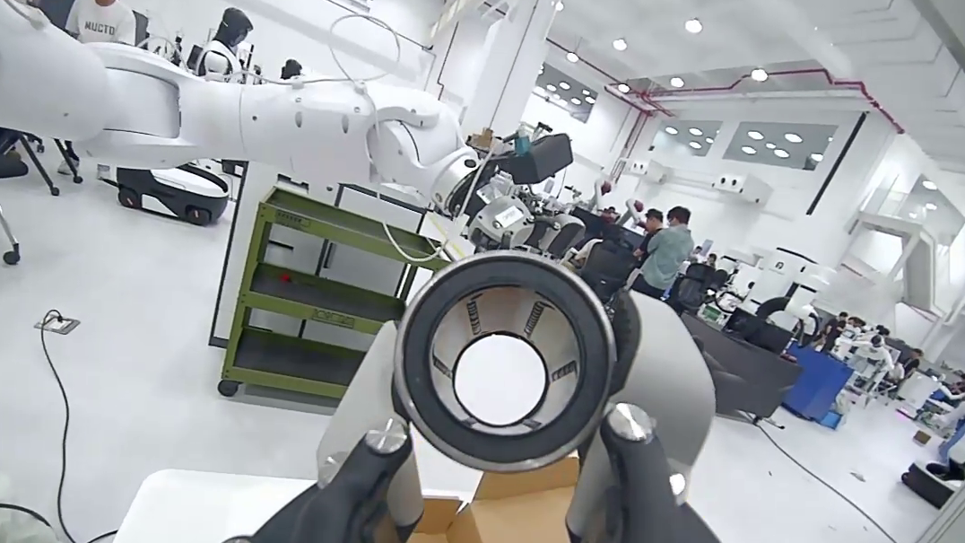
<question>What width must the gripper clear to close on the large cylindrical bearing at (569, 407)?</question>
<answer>about 0.049 m</answer>
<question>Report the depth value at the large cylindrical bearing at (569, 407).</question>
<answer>about 0.097 m</answer>
